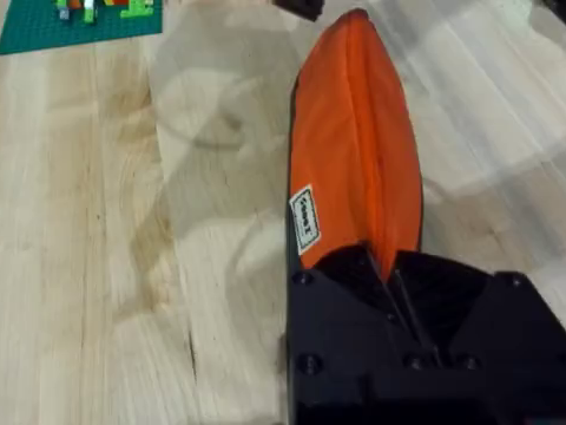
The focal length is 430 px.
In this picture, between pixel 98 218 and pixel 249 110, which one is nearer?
pixel 98 218

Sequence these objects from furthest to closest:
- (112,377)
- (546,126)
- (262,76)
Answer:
1. (262,76)
2. (546,126)
3. (112,377)

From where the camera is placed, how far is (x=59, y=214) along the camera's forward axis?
321mm

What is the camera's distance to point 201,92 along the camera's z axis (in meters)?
0.38

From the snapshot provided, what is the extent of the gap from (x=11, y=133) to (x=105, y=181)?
0.11 metres

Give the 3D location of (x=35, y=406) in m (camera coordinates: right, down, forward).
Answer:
(-0.146, 0.115, 0.253)

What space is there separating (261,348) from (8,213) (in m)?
0.22

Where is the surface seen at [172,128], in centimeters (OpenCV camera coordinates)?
(-9.2, -7.0, 35.8)

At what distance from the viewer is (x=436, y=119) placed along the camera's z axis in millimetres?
346

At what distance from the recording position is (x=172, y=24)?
42.9cm

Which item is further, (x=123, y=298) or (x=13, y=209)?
(x=13, y=209)

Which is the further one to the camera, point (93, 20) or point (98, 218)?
point (93, 20)

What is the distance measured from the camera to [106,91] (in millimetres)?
386

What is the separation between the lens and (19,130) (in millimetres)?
368

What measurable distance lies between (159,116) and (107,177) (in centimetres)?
7.0

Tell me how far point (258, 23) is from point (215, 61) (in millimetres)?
66

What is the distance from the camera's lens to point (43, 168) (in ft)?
1.13

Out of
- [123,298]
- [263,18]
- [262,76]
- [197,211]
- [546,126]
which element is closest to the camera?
[123,298]

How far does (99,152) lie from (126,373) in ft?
0.59

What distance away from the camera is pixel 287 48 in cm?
40.0

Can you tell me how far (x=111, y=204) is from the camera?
0.32 metres

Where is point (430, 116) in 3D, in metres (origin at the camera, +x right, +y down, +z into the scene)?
(0.120, -0.078, 0.348)

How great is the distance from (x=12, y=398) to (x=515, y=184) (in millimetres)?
359
